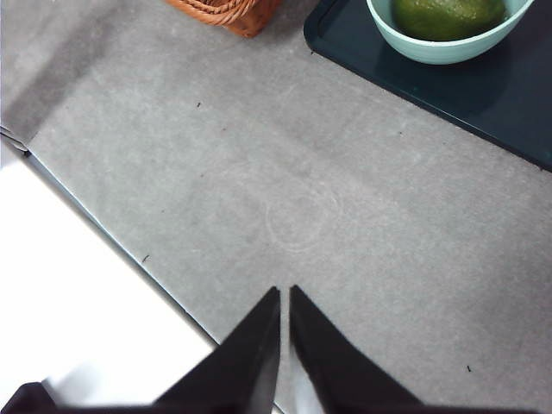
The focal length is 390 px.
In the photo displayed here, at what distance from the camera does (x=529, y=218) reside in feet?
0.902

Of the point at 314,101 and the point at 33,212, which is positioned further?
the point at 33,212

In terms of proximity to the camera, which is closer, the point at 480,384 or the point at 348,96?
the point at 480,384

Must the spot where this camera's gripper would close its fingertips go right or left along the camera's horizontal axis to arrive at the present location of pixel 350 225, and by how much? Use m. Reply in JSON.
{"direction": "right", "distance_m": 0.053}

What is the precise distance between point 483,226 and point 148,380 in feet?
0.941

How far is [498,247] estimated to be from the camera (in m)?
0.275

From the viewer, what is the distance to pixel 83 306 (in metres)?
0.358

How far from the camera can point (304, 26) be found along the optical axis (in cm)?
38.0

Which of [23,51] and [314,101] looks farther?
[23,51]

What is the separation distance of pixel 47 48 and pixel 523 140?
0.531 m

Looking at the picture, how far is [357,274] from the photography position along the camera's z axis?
29.8cm

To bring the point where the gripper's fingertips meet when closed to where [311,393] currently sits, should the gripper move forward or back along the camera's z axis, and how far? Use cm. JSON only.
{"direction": "back", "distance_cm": 4.0}

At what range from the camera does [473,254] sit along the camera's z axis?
27.9 centimetres

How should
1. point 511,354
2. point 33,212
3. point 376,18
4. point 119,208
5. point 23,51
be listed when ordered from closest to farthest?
point 511,354
point 376,18
point 119,208
point 33,212
point 23,51

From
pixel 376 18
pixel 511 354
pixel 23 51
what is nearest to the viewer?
pixel 511 354

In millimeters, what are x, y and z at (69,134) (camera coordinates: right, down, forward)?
(-235, -78, 430)

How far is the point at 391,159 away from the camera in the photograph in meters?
0.316

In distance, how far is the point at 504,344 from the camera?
257 mm

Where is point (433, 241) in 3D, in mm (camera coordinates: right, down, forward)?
(111, 26, 289)

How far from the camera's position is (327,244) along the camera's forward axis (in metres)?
0.311

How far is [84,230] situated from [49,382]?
0.138m

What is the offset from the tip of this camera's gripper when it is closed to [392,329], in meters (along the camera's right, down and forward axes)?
(0.077, 0.059, 0.157)

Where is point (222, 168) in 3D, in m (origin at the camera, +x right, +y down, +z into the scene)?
(-0.056, -0.035, 0.360)

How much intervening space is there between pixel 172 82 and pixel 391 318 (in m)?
0.313

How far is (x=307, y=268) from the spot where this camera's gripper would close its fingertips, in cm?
18.8

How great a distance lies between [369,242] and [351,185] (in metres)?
0.050

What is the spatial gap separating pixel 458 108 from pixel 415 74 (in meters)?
0.048
